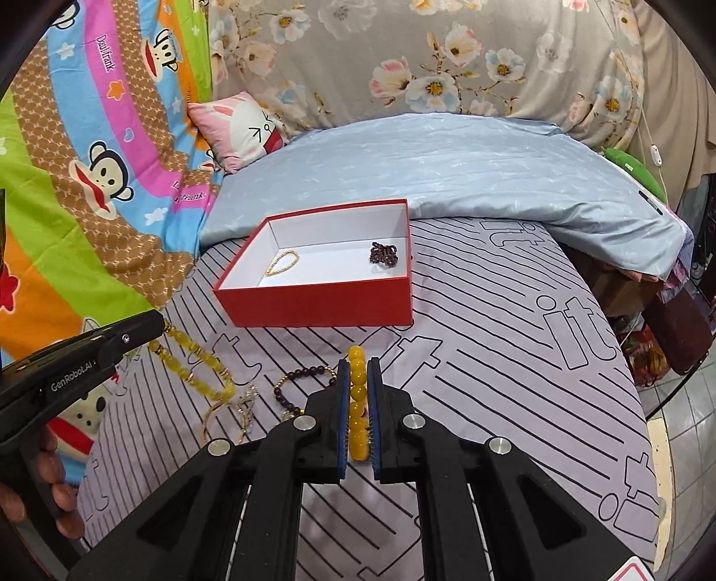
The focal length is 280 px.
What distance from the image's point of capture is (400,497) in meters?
0.173

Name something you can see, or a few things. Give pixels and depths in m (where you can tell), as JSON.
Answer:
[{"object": "dark bead bracelet", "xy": [300, 385]}, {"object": "red box", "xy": [322, 304], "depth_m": 0.286}, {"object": "gold bangle", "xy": [224, 416]}, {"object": "chunky yellow bead strand", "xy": [197, 358]}, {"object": "orange-yellow bead bracelet", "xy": [357, 402]}]

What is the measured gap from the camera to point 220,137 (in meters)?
0.785

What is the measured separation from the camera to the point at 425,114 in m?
0.933

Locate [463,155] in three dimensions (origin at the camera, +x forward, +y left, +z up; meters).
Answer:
(0.597, -0.263, 0.367)

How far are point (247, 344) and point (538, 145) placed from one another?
100.0cm

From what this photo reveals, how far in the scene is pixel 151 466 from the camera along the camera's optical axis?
0.667 feet

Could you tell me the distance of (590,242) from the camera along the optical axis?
14.57 inches

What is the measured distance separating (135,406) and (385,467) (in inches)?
15.04

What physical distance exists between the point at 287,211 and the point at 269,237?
0.087 metres

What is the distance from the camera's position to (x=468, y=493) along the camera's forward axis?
0.046m

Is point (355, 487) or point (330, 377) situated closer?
point (355, 487)

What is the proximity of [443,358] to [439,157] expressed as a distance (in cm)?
54.4

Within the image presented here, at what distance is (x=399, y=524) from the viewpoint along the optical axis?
6.15 inches

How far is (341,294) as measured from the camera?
271 millimetres

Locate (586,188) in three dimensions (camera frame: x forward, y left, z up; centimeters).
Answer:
(43.3, -51.5, 25.6)

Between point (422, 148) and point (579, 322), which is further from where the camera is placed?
point (422, 148)

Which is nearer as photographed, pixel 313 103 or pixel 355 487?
pixel 355 487
